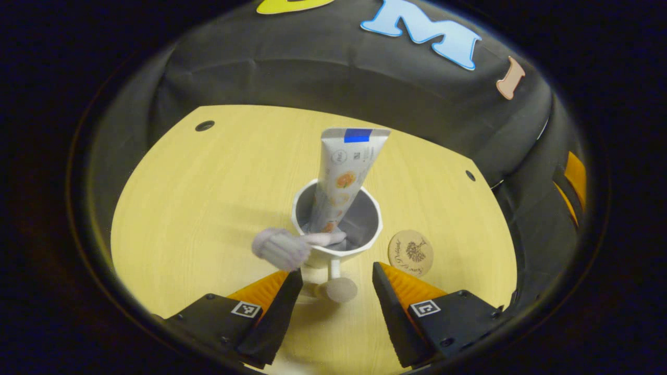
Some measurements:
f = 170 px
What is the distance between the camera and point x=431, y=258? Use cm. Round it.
around 25 cm
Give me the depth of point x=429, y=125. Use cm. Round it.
around 49 cm
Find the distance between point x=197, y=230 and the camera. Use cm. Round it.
around 18 cm
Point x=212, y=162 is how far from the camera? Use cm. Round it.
around 26 cm
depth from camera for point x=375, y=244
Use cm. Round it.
around 25 cm
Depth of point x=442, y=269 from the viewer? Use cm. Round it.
around 24 cm
